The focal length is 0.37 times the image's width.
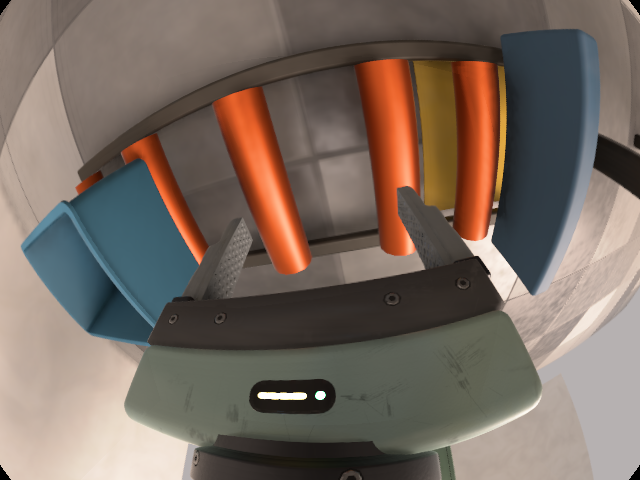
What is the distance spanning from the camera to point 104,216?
0.525 feet

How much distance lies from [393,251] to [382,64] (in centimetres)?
22.9

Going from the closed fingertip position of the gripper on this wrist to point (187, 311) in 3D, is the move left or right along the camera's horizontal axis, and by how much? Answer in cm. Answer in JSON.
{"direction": "left", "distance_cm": 4.5}

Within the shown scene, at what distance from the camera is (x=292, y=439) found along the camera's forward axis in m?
0.034

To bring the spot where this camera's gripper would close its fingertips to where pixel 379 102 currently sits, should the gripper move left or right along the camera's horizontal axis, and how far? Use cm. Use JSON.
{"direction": "right", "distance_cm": 5.9}

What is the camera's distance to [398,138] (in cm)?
21.8

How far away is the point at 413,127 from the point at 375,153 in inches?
2.04

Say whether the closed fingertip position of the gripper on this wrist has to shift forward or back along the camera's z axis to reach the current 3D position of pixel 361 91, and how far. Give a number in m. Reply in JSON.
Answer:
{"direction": "forward", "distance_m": 0.057}

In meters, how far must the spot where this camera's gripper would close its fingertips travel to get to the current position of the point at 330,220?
0.259

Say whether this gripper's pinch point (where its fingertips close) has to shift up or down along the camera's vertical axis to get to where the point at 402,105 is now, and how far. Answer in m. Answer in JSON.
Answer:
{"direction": "up", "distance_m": 0.117}

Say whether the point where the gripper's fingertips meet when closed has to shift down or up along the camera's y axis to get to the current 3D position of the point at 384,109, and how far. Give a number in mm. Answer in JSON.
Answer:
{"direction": "up", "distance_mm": 113}

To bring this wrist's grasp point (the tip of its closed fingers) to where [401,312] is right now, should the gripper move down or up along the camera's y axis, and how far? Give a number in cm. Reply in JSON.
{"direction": "down", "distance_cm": 3.4}

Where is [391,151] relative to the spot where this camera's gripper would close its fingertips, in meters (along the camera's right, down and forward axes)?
(0.075, -0.077, 0.076)

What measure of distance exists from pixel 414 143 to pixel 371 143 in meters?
0.048

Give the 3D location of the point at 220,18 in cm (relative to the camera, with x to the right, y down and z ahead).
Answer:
(-14.3, -31.9, 21.0)

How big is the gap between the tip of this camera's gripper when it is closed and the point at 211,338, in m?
0.108

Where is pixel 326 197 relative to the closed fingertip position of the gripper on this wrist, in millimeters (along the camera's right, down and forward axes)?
(11, -54, 233)

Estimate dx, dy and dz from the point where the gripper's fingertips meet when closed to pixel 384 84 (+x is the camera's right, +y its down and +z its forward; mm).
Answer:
(62, -134, 36)

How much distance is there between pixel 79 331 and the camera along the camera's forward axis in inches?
25.19

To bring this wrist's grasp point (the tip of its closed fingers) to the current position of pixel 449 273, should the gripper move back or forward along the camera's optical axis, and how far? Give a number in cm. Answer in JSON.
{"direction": "back", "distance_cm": 9.2}
